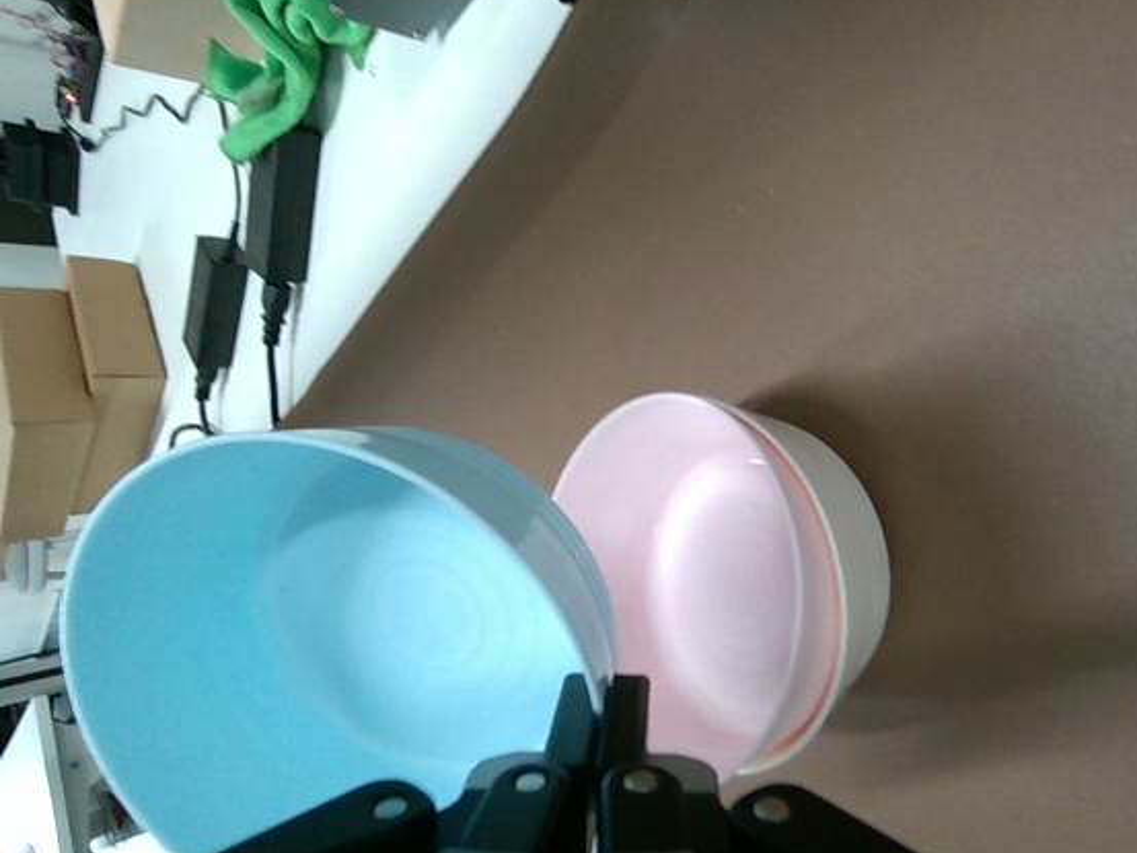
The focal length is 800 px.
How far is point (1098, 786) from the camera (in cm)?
20.9
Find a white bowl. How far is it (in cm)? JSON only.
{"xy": [854, 558], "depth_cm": 22.7}
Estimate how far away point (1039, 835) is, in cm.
22.1
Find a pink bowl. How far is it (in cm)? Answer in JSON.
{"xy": [710, 588], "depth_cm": 28.5}
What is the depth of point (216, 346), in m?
0.71
